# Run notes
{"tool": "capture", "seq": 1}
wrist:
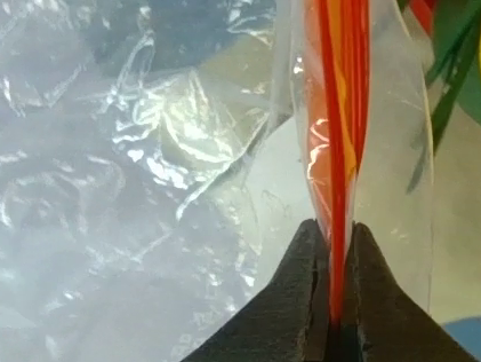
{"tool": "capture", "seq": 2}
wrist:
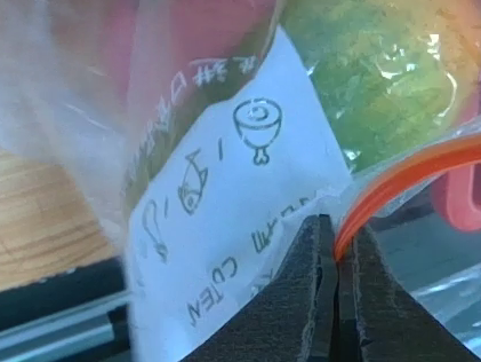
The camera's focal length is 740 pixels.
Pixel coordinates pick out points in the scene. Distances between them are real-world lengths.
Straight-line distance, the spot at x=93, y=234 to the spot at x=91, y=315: 5.1 cm.
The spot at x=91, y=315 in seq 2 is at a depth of 37.4 cm.
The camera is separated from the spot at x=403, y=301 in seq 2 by 9.7 cm.
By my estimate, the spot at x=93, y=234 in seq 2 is 34.4 cm from the camera.
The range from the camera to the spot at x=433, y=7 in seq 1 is 32.5 cm.
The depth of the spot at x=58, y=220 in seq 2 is 33.4 cm.
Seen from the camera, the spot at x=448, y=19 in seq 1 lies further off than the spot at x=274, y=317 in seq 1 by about 21.1 cm.
